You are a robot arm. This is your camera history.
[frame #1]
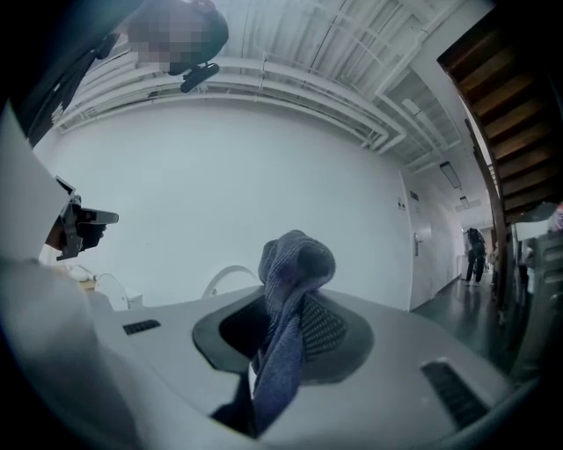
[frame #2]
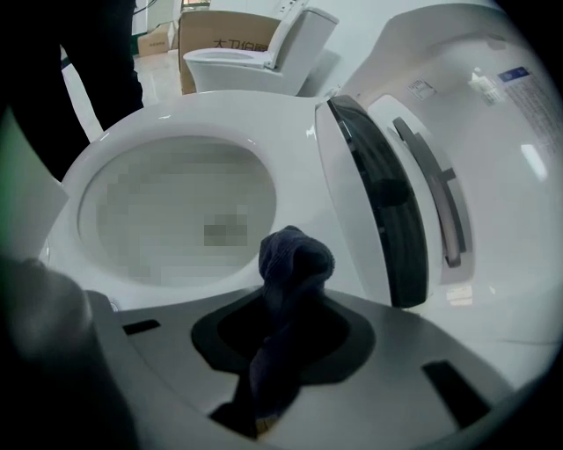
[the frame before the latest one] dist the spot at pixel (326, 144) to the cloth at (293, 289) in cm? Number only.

151.3

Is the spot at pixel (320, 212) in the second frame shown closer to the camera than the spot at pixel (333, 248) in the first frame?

yes

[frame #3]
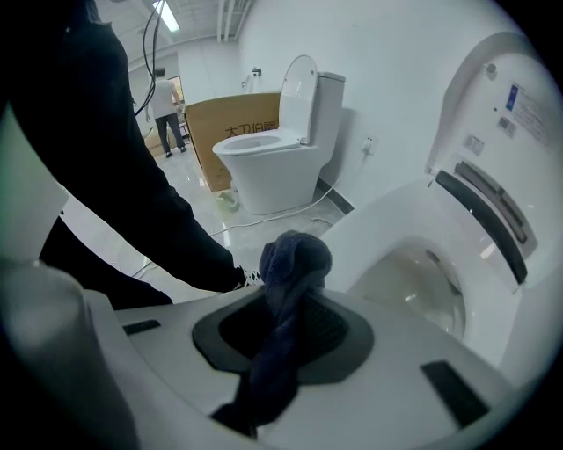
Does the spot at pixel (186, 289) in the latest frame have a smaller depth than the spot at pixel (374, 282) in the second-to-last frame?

no

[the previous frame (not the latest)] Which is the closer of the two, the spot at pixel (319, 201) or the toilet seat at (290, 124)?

spot at pixel (319, 201)

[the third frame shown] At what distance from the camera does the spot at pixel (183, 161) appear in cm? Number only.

160.3

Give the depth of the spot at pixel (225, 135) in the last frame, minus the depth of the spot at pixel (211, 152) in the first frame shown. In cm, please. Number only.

-16.3

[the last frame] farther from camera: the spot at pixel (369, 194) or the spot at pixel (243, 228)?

spot at pixel (243, 228)

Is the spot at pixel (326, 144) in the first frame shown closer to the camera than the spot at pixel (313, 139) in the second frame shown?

no

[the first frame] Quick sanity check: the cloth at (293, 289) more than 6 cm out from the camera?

yes

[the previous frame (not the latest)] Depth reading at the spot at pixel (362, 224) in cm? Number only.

12.3

